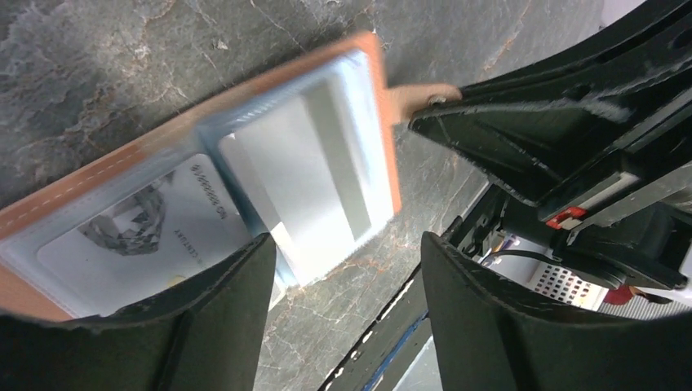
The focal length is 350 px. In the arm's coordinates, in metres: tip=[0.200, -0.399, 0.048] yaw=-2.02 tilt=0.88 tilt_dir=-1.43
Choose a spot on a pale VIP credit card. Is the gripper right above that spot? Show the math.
Pale VIP credit card: at (171, 230)
Going straight down, the gripper lands at: (314, 223)
Gap right in the image ≈ -0.059 m
Gap up in the image ≈ 0.021 m
Image right, in the arm's axes = (cos(yaw), sin(yaw)) = (cos(-2.02), sin(-2.02)) = (-0.434, -0.901)
Image up, in the arm's axes = (-sin(yaw), cos(yaw)) = (0.901, -0.434)
Move = gap right × image right + gap up × image up = -0.059 × (-0.434, -0.901) + 0.021 × (0.901, -0.434) = (0.045, 0.044) m
Goal = tip + move = (0.200, -0.399) + (0.045, 0.044) = (0.245, -0.355) m
Length of the move = √(0.045² + 0.044²) = 0.063 m
Lined up (within 0.02 m)? 0.063 ≥ 0.02, so no
